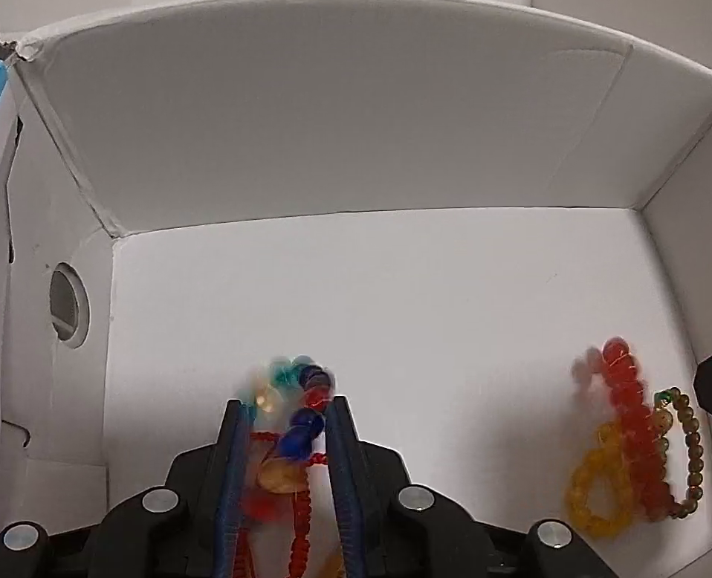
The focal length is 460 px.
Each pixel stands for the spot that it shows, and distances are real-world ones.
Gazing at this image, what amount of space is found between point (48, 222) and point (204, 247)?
0.271 feet

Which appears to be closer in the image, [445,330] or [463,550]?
[463,550]

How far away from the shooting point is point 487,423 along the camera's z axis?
19.2 centimetres

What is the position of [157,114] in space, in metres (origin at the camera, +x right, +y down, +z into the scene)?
(-0.071, -0.065, 0.148)

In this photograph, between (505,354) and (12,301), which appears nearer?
(12,301)

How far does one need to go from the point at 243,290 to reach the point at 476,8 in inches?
6.05

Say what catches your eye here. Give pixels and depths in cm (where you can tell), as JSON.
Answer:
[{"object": "red cord bracelet", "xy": [279, 555]}, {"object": "yellow bead bracelet", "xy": [593, 479]}, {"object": "brown bead bracelet", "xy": [692, 451]}, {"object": "multicoloured bead bracelet", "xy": [299, 388]}, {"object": "open white cardboard box", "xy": [362, 302], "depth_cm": 20.9}, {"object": "red bead bracelet", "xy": [632, 413]}]

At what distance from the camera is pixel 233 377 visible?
18.6 centimetres

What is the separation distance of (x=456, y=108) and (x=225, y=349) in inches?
5.58

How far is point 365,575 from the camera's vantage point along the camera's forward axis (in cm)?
6.3

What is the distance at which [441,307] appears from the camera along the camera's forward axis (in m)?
0.213

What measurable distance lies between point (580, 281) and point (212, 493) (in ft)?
0.729

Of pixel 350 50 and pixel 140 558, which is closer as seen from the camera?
pixel 140 558

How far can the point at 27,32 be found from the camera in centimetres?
10.5

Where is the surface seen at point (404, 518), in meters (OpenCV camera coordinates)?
(0.010, 0.039, 0.072)

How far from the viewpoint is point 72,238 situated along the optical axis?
0.523ft

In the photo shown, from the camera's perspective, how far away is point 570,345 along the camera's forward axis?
21.5cm

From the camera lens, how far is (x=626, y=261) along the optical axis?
245mm
